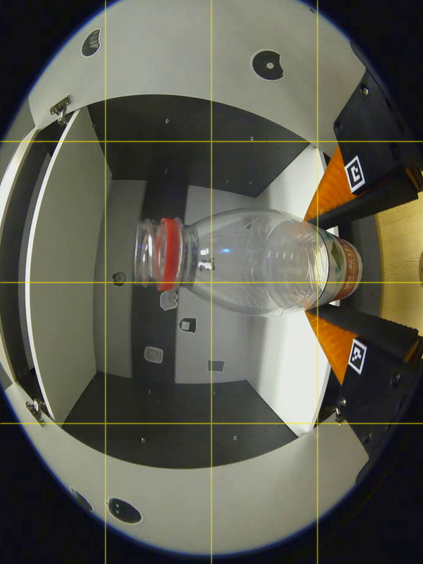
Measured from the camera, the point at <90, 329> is 35.1cm away.
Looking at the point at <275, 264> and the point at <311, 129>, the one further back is the point at <311, 129>.
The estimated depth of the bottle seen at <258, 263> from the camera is 8.1cm.
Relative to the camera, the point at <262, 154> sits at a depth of 28.0cm.
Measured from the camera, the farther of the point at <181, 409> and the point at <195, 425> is the point at <181, 409>.
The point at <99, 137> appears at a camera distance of 22.1cm.
